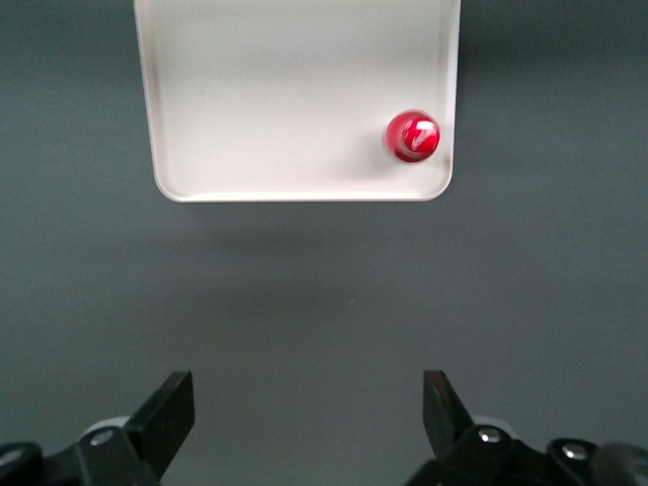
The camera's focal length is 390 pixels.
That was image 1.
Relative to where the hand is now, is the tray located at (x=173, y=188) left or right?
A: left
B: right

A

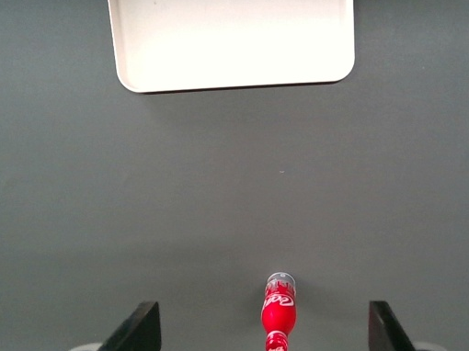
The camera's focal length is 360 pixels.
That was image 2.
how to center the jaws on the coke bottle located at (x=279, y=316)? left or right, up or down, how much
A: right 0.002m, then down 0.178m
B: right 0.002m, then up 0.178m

A

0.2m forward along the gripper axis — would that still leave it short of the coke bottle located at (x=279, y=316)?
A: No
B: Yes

B

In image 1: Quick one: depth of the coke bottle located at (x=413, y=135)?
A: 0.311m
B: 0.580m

A

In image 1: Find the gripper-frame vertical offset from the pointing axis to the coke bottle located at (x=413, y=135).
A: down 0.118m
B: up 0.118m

B

